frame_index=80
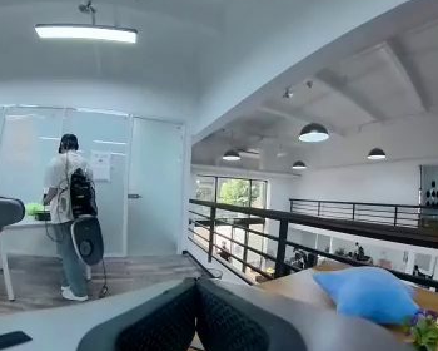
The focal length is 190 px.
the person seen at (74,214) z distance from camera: 1.44 m
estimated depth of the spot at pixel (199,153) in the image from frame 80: 6.15 m
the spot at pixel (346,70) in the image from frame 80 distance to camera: 3.42 m
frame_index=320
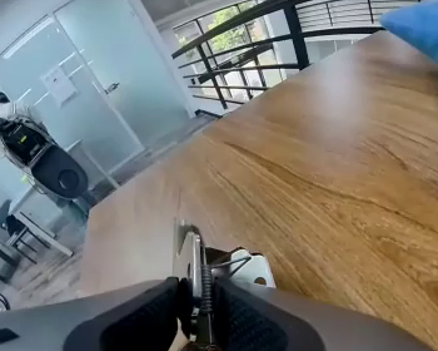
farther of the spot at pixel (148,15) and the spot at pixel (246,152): The spot at pixel (148,15)
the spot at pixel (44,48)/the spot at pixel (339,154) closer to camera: The spot at pixel (339,154)
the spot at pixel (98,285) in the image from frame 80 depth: 1.74 m
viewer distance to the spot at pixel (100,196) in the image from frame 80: 2.59 m
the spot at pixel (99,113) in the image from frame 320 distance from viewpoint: 2.28 m
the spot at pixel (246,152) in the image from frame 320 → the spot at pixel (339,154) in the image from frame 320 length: 0.11 m
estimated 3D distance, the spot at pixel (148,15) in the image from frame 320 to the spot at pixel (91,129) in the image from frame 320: 1.78 m
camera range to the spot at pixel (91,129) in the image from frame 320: 2.30 m
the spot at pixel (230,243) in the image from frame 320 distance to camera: 0.16 m
